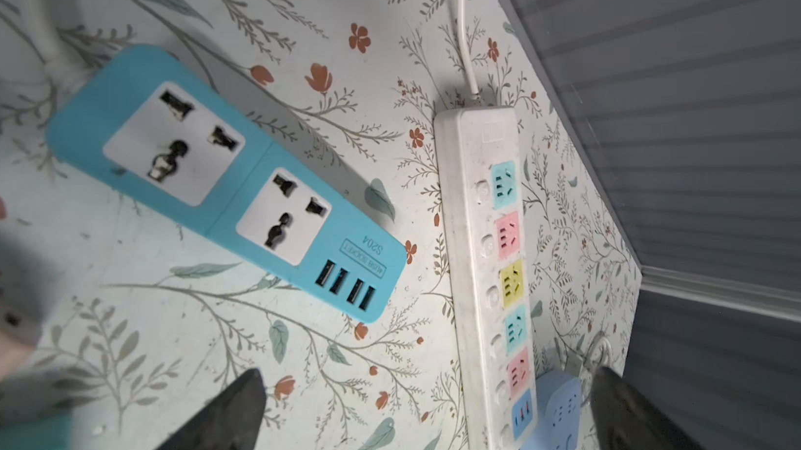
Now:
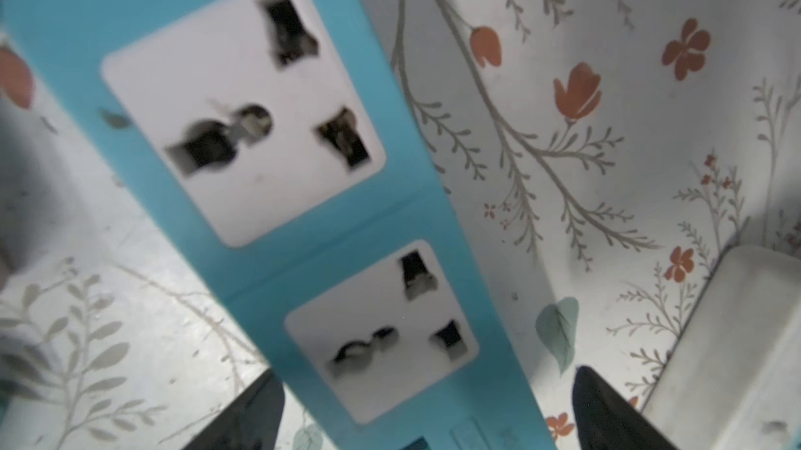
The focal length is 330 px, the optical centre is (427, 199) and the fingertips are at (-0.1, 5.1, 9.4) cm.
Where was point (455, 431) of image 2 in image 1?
[342, 249]
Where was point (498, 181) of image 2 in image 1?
[304, 137]
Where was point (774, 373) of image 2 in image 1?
[465, 160]
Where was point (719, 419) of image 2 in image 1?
[461, 193]
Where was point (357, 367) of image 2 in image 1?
[281, 239]
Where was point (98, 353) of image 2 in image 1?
[119, 348]
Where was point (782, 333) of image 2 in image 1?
[459, 142]
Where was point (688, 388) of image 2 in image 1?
[449, 192]
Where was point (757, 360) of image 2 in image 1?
[459, 159]
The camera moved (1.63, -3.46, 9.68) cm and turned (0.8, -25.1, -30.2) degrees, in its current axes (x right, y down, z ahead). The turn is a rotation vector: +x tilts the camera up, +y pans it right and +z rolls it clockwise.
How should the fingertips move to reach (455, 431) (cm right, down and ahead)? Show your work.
Match in image 1: (342, 249)
Lens distortion: small
With the camera's turn undone = (342, 249) rotated by (-0.8, 25.1, 30.2) degrees = (468, 241)
Parallax in y = 241 - 431 = -190 px
Pixels from centre = 241 - 199 = 42 px
Depth = (focal length * move down - pixels from centre * move ahead) / parallax = (330 * (-3.46) - 42 * 9.68) / (-190) = (-1141.8 - 406.56) / (-190) = -1548.36 / (-190) = 8.1 cm
Right of the camera ~ 0.7 cm
Down from the camera ~ 5.4 cm
Offset = (right, down, depth) - fingertips = (0.7, 5.4, 8.1) - (-0.1, 5.1, 9.4) = (0.8, 0.3, -1.3) cm
Is that point where the fingertips would close? yes
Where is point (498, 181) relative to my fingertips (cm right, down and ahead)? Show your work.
Match in image 1: (304, 137)
Lens distortion: small, but non-square pixels can throw off triangulation
Depth ~ 10.3 cm
Right of the camera = (x - centre x) * depth / focal length = (498 - 427) * 10.3 / 330 = 2.2 cm
Down from the camera = (y - centre y) * depth / focal length = (181 - 199) * 10.3 / 330 = -0.6 cm
Offset = (right, down, depth) - fingertips = (2.2, -0.6, 10.3) - (-0.1, 5.1, 9.4) = (2.3, -5.7, 0.9) cm
Is that point where the fingertips would close? no
